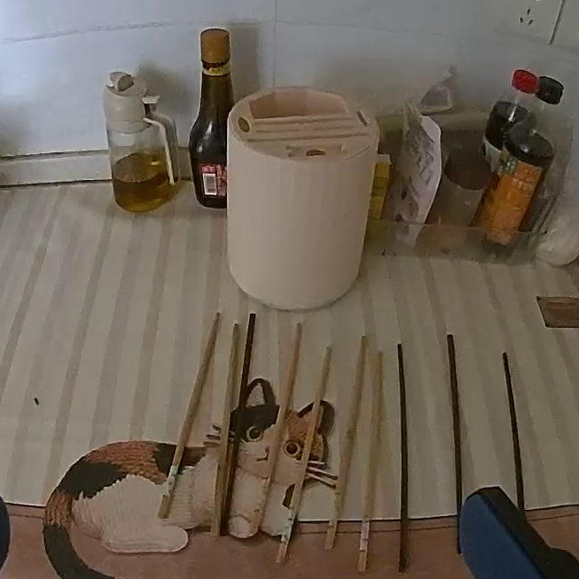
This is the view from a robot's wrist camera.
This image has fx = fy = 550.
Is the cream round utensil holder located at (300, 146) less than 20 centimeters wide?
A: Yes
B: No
A: Yes
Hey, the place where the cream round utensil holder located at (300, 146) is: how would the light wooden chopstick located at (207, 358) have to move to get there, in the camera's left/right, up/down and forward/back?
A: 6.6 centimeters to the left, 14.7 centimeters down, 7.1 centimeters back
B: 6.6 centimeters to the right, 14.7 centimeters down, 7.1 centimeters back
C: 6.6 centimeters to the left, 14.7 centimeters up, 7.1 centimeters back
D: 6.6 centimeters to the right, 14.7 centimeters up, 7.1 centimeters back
D: 6.6 centimeters to the right, 14.7 centimeters up, 7.1 centimeters back
